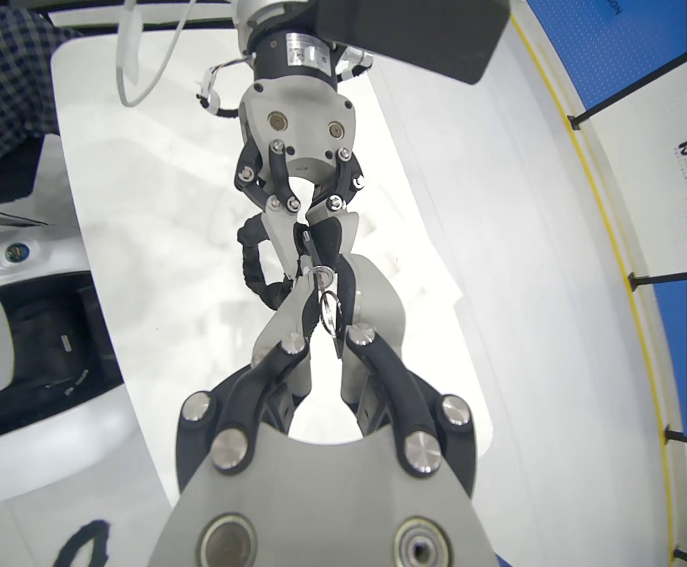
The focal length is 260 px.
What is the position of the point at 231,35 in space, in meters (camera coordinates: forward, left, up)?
(0.480, 0.206, 0.468)

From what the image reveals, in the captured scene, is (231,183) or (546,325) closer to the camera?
(231,183)

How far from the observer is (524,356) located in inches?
55.93

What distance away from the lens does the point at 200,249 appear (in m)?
0.41

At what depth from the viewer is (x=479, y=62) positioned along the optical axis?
95mm

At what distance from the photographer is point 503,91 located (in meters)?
1.75

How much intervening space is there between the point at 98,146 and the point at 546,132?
2691 millimetres

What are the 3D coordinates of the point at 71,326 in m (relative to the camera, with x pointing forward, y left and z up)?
(0.588, 0.647, -0.138)

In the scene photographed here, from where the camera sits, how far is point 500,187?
156.5 cm

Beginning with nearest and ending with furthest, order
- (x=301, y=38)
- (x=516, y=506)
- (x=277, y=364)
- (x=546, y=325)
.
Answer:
(x=277, y=364) → (x=301, y=38) → (x=516, y=506) → (x=546, y=325)

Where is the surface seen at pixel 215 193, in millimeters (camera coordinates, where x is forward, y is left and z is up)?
(430, 203, 131)

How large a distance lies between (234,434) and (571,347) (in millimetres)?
2266

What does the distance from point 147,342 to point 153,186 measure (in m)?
0.24

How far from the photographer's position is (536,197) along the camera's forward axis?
1.69 meters

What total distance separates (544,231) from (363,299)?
2139 mm

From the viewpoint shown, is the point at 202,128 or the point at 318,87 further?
the point at 202,128

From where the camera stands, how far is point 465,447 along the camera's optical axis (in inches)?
2.37

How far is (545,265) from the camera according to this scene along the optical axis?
5.300 ft

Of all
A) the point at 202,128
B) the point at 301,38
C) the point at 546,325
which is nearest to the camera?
the point at 301,38

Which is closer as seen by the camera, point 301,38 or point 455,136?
point 301,38

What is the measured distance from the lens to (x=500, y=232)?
1498 mm

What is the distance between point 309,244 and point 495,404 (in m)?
1.58

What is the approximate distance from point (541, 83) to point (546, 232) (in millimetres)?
1391
